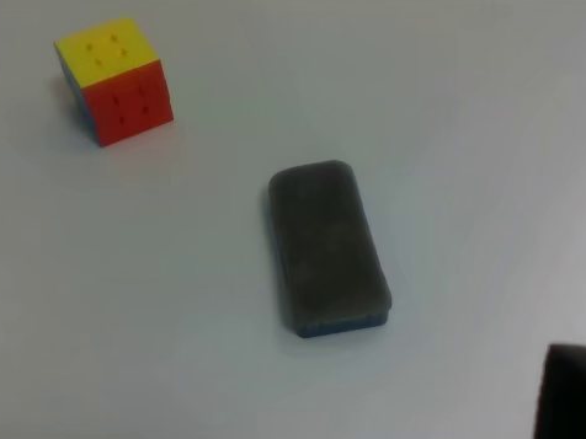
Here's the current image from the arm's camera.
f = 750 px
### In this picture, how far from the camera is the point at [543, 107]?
513 millimetres

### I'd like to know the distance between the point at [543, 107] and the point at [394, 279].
175 millimetres

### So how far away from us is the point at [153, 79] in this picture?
477 millimetres

